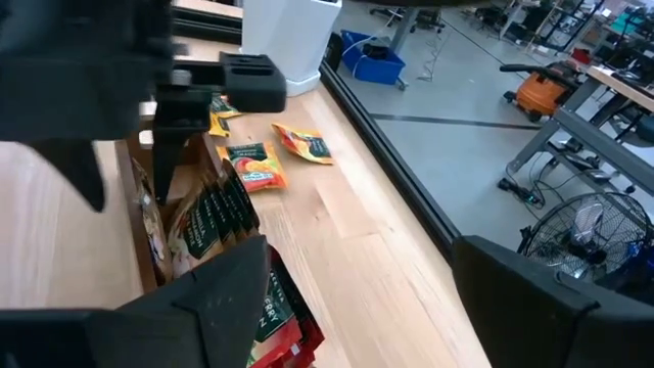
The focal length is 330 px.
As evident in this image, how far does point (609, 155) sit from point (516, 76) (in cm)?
291.4

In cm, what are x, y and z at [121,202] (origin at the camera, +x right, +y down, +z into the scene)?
(-18.0, 1.4, 28.2)

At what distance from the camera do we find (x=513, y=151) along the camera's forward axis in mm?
2741

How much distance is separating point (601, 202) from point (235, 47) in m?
1.634

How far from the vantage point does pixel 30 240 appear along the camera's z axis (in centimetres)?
23.6

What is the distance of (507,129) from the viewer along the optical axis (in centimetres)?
304.6

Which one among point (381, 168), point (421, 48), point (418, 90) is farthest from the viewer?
point (421, 48)

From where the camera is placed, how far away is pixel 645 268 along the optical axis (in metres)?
1.627

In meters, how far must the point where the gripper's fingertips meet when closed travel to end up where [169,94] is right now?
0.133

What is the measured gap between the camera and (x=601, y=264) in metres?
1.512

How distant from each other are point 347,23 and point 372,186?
3.518 meters

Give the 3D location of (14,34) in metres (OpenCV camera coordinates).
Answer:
(-0.090, -0.044, 0.093)

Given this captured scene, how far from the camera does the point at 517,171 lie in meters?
2.497

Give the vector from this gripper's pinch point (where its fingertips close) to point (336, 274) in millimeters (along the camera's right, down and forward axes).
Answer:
(-3, 63, 193)

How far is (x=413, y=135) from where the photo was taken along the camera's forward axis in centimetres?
237.2

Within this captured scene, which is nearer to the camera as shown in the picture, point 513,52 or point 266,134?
point 266,134

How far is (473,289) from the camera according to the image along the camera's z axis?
9.0 centimetres

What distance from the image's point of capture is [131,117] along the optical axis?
115mm

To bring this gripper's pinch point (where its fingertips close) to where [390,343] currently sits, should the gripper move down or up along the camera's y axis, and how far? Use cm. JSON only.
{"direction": "down", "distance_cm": 11.2}

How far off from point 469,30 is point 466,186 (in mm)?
4388

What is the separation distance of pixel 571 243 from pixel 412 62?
262.8 centimetres

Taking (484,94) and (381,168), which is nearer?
(381,168)

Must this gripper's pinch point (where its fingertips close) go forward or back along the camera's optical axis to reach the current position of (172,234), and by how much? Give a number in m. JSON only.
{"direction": "forward", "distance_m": 0.117}

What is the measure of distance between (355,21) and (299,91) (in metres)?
3.501

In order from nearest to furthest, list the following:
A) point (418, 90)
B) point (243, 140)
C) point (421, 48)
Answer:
1. point (243, 140)
2. point (418, 90)
3. point (421, 48)

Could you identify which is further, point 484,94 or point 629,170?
point 484,94

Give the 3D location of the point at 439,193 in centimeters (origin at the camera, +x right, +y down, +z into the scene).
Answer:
(66.3, 4.5, 195.7)
